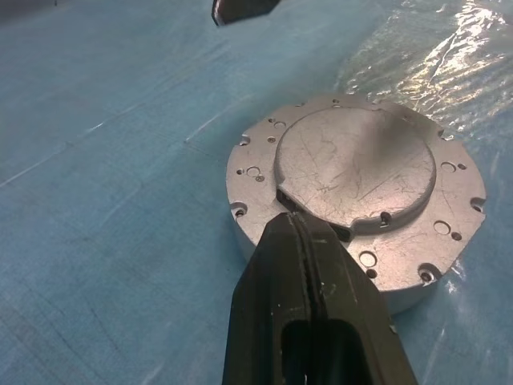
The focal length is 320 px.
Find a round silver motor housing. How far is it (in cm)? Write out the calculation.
Position in the image: (377, 170)
Edges: (234, 148), (471, 237)
Size in the image = √((471 − 234)² + (237 − 148)²) = 253 px
Actual size ≈ 9.4 cm
Depth = focal length × actual size ÷ size in the image = 320 × 9.4 ÷ 253 = 11.9 cm
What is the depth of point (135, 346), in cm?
11.7
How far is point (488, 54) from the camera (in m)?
0.250
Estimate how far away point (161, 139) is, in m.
0.192
